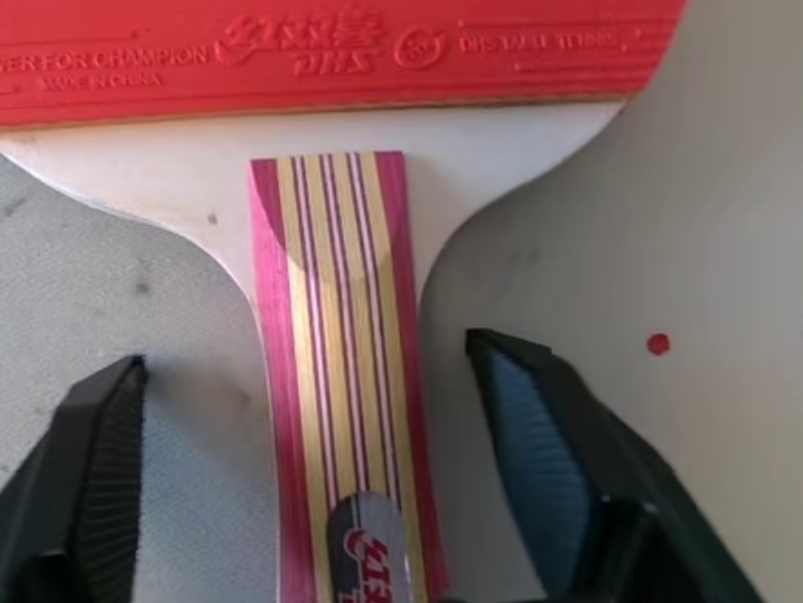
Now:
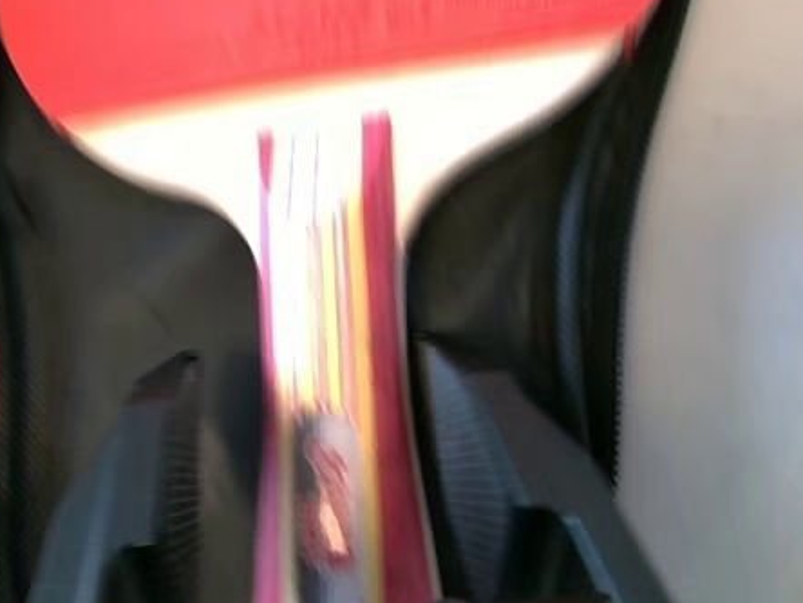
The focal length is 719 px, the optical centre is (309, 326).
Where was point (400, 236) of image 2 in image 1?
moved
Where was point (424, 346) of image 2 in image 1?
on the gripper
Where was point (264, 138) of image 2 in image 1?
moved
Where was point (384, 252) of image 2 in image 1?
moved
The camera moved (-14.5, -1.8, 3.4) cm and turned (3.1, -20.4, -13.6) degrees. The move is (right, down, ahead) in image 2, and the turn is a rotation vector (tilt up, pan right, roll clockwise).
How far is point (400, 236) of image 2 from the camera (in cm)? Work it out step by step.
Same point in image 1: it moved, so can't triangulate
Depth by eye ≈ 12.4 cm
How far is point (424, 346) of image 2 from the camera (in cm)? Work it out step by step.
Same point in image 1: it moves with the camera, so can't triangulate
Depth by eye ≈ 12.3 cm
